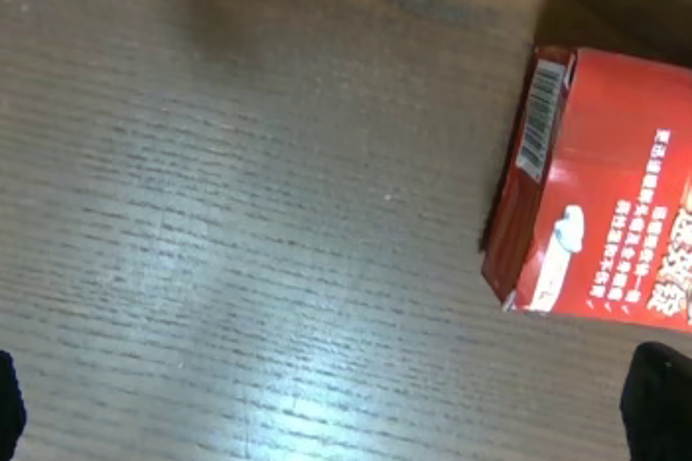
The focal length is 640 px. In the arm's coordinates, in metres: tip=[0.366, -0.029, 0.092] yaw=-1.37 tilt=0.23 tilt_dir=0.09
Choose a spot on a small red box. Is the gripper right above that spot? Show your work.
Small red box: pixel (681, 201)
Going straight down, the gripper lands at: (294, 186)
Offset right in the picture ≈ 0.097 m
Offset up in the picture ≈ 0.007 m (measured in the arm's xy plane; from this camera angle, the point appears below the landing spot)
Picture right, in the arm's axes = (cos(yaw), sin(yaw)) = (cos(-1.37), sin(-1.37)) = (0.199, -0.980)
Picture up, in the arm's axes = (-sin(yaw), cos(yaw)) = (0.980, 0.199)
Move = offset right * picture right + offset up * picture up = 0.097 * (0.199, -0.980) + 0.007 * (0.980, 0.199) = (0.026, -0.094) m
New position = tip + move = (0.366, -0.029) + (0.026, -0.094) = (0.392, -0.123) m
Length of the move = sqrt(0.026^2 + (-0.094)^2) = 0.098 m
Lined up (within 0.02 m)? 0.098 >= 0.02, so no
